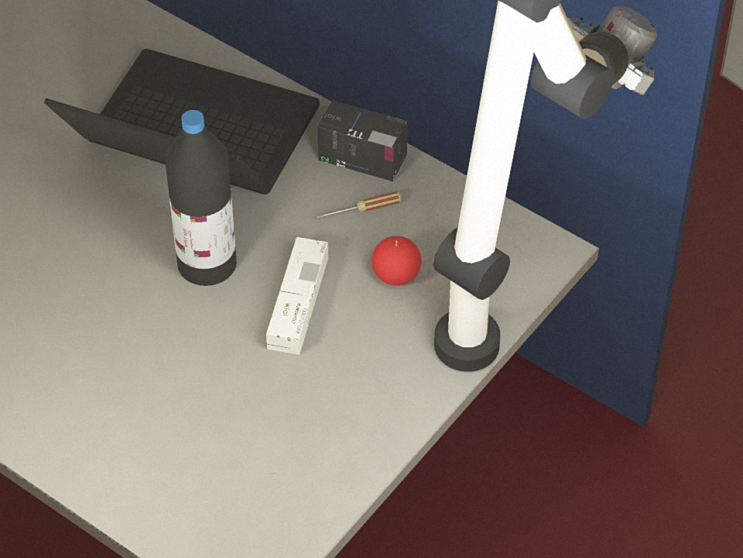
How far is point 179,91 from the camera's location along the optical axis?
3218mm

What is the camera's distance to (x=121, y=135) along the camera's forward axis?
302.1 centimetres

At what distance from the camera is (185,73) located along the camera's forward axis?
10.640 feet

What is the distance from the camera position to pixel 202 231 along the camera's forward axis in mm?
2888

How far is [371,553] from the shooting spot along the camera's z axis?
140.51 inches

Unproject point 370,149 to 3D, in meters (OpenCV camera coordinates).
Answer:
(-0.002, -0.196, 3.075)

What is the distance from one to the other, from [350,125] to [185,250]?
1.111 feet

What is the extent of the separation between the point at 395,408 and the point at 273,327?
8.26 inches

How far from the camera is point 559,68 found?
250.5cm

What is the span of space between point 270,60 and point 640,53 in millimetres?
1131

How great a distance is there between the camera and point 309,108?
319.4cm

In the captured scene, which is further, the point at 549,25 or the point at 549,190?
the point at 549,190

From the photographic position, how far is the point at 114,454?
9.178ft

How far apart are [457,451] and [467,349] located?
865 millimetres

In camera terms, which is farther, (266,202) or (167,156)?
(266,202)

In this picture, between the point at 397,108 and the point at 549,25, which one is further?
the point at 397,108

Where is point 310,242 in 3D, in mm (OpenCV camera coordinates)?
(-89, -54, 2988)
